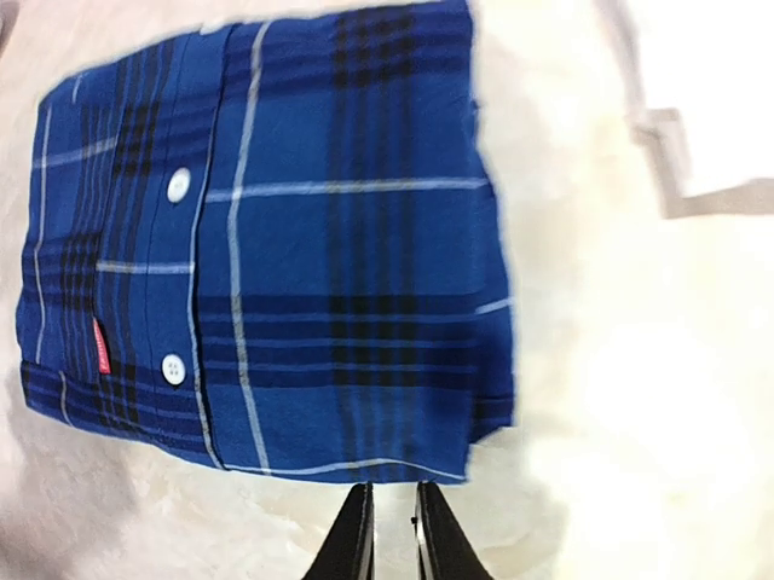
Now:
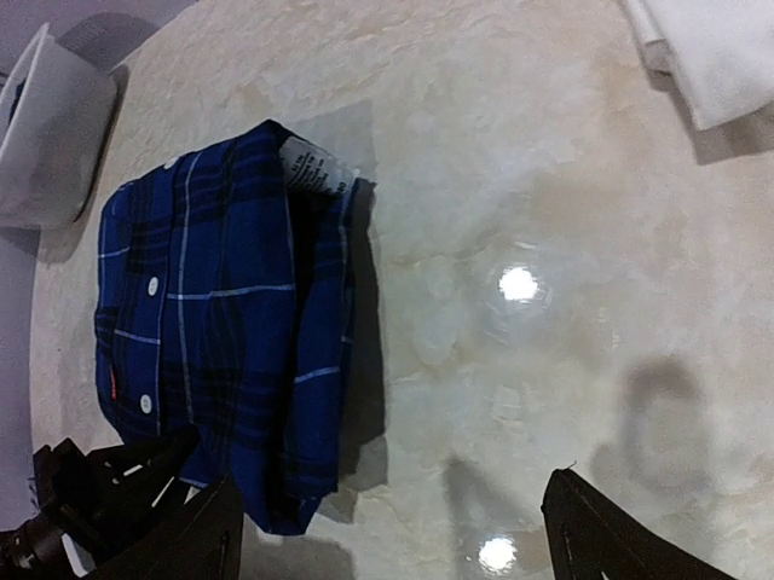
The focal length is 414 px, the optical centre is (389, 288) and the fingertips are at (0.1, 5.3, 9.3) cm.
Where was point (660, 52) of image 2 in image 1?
[660, 117]
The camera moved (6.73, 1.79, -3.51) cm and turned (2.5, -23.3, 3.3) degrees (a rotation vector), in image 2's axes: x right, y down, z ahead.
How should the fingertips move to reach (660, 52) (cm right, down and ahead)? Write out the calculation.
Same point in image 1: (660, 117)
Lens distortion: noticeable, but triangulation still works here
Without the rotation = (660, 117) rotated by (-2.5, 23.3, -3.3) degrees = (982, 31)
Parallax in x = 982 − 660 = 322 px
Pixels from centre = 982 − 389 = 593 px
Depth = (focal length × move right − pixels from centre × move ahead) / parallax = (414 × 6.73 − 593 × (-3.51)) / 322 = (2786.22 − (-2081.43)) / 322 = 4867.65 / 322 = 15.1 cm
Right of the camera ≈ 13.5 cm
Down from the camera ≈ -11.8 cm
Offset = (right, down, depth) − fingertips = (13.5, -11.8, 15.1) − (0.1, 5.3, 9.3) = (13.4, -17.1, 5.8) cm
Between the fingers? no
